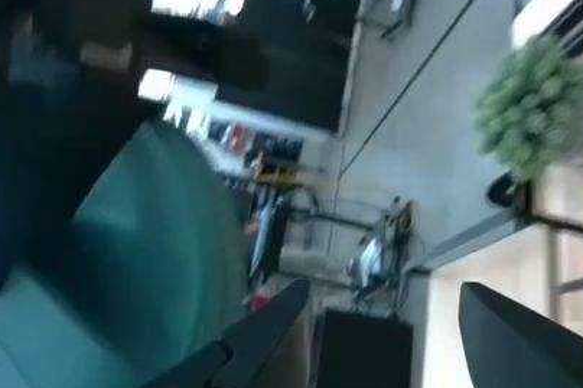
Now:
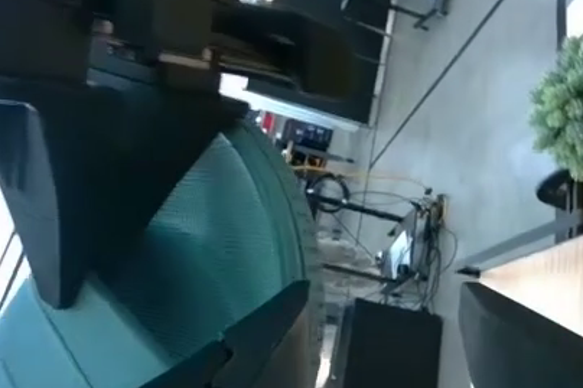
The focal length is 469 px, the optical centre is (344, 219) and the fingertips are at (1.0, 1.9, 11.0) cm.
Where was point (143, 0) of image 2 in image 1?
out of view
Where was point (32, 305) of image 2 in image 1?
out of view
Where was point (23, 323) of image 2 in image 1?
out of view
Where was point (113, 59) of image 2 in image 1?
[36, 58]
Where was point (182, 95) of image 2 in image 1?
[102, 88]
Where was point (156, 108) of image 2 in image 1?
[79, 101]
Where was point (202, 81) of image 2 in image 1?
[122, 77]
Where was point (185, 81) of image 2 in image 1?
[105, 76]
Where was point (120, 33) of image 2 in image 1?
[40, 27]
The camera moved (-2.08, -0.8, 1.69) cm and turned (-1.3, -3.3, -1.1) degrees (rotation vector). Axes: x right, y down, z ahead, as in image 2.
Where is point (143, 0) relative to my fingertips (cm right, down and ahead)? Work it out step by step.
Same point in image 1: out of view, so can't triangulate
Depth ≈ 10.5 cm
Right of the camera = (x - centre x) × depth / focal length = (143 - 344) × 10.5 / 469 = -4.5 cm
Down from the camera = (y - centre y) × depth / focal length = (0 - 219) × 10.5 / 469 = -4.9 cm
Offset = (right, down, depth) - fingertips = (-4.5, -4.9, 10.5) - (1.0, 1.9, 11.0) = (-5.5, -6.8, -0.5) cm
Is that point where the fingertips would close? no
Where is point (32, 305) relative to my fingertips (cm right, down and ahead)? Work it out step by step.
Same point in image 1: out of view, so can't triangulate
Depth ≈ 14.5 cm
Right of the camera ≈ -9.8 cm
Down from the camera ≈ 2.7 cm
Offset = (right, down, depth) - fingertips = (-9.8, 2.7, 14.5) - (1.0, 1.9, 11.0) = (-10.8, 0.8, 3.5) cm
Is that point where the fingertips would close? no
